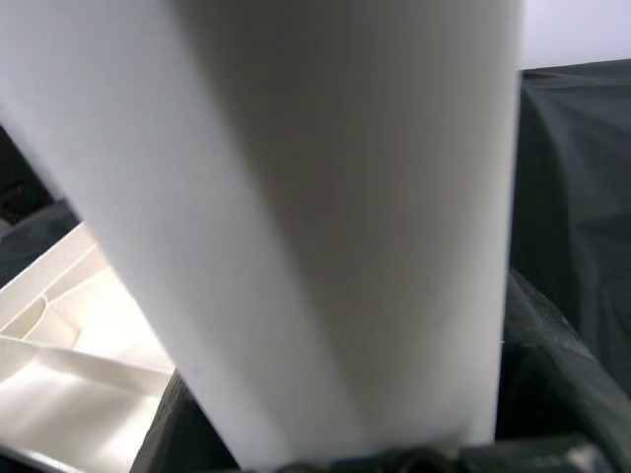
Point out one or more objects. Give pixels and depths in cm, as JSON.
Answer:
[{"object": "leg", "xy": [325, 217], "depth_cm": 4.8}]

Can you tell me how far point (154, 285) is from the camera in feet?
0.18

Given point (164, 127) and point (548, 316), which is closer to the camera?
point (164, 127)

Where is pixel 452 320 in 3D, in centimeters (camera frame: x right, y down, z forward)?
(2.0, 1.3, 5.8)

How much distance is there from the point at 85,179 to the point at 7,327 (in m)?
0.34

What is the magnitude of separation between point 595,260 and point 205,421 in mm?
324

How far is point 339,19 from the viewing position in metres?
0.04

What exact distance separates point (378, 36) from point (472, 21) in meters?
0.01

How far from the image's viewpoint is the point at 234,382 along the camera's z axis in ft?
0.20

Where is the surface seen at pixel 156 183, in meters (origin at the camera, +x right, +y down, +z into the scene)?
(-0.019, -0.006, 0.047)

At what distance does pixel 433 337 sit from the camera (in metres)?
0.06

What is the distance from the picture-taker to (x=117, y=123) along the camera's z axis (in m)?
0.04

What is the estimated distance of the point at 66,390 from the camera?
304 mm

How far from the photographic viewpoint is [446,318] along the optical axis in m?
0.06

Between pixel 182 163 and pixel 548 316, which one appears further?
pixel 548 316

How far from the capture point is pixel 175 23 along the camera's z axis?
0.04m
